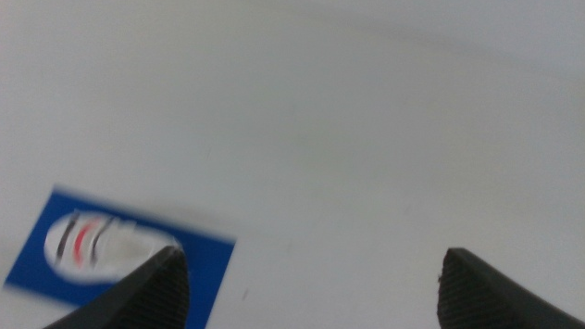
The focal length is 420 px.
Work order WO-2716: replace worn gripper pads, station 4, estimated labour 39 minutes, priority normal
Q: Looking at this photo, what's the depth of the spot at pixel (x=399, y=199)?
A: The depth at the spot at pixel (x=399, y=199) is 466 mm.
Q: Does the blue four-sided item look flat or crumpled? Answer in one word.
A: Flat
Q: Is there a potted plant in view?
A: No, there isn't.
Q: The spot at pixel (x=445, y=199) nearer to the lens than the point at (x=94, y=243)?
A: No
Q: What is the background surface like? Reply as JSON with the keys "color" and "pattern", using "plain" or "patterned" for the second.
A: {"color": "pale grey", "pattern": "plain"}
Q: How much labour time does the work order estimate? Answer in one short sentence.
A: The work order estimates 39 minutes of labour.
